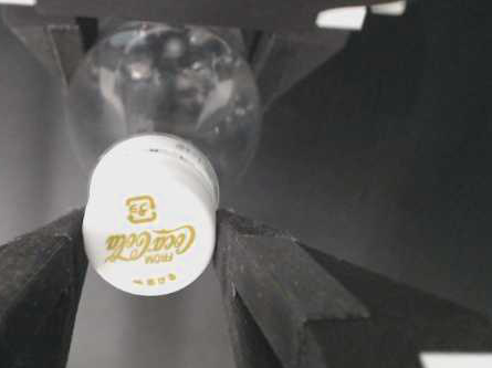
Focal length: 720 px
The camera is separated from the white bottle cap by 16.9 cm.
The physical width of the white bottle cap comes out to 3.0 cm.
